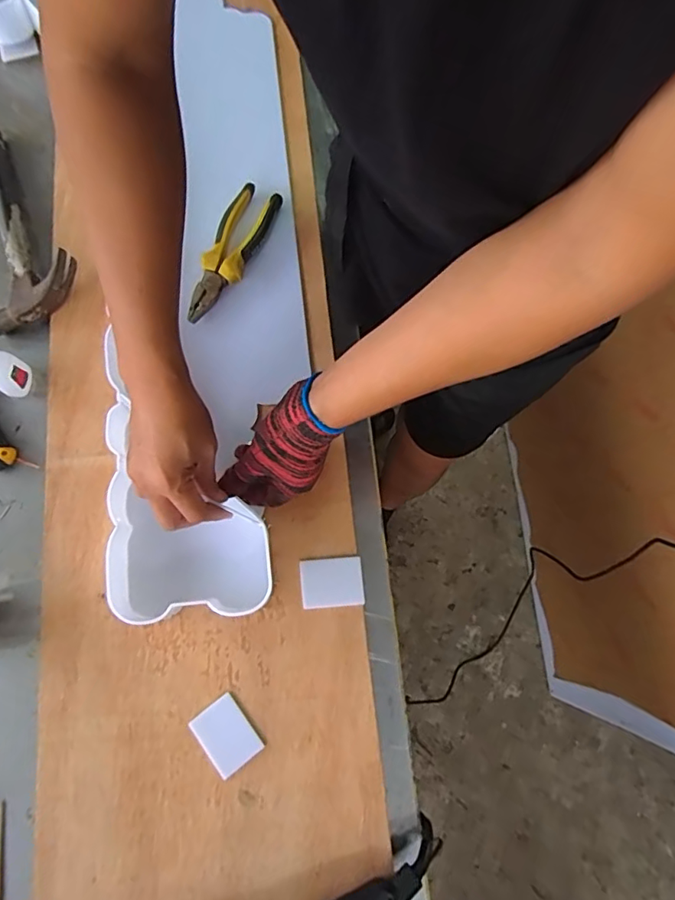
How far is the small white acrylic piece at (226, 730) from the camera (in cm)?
52.4
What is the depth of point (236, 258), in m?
0.62
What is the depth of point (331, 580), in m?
0.55
